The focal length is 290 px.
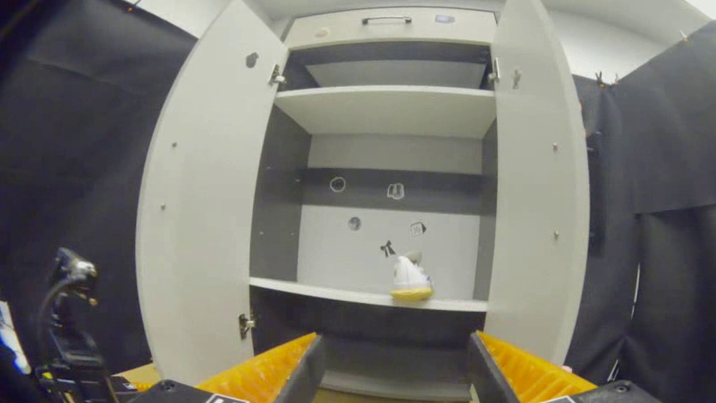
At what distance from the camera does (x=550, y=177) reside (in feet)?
0.82

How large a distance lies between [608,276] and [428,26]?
114.1cm

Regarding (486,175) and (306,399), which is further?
(486,175)

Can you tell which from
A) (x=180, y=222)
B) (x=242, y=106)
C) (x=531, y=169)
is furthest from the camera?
(x=242, y=106)

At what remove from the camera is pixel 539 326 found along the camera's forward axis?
0.719 ft

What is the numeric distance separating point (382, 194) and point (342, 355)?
48.0 cm

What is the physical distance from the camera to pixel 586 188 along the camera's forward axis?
0.634ft

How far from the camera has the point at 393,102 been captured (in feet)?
1.97

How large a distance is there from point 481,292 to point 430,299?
206mm

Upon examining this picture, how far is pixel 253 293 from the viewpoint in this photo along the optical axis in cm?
54.1

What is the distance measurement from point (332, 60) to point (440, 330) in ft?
2.80

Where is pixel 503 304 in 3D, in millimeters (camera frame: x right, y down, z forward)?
(206, 165, 345)

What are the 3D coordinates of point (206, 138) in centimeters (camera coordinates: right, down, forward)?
(-25.1, -12.2, 41.5)

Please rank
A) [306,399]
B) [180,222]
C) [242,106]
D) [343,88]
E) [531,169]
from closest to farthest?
[306,399] → [531,169] → [180,222] → [242,106] → [343,88]

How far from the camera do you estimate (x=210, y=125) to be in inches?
16.52

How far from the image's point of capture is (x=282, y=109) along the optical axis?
66.2 centimetres

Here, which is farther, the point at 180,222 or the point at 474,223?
the point at 474,223

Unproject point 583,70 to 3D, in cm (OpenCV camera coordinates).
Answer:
(114.4, -85.2, 100.7)

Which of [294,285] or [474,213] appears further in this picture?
[474,213]

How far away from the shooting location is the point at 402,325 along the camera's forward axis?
0.68 metres

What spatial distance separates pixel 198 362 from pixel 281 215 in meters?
0.43

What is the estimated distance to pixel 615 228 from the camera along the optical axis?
77.1 cm

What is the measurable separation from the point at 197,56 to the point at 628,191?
1.43 m
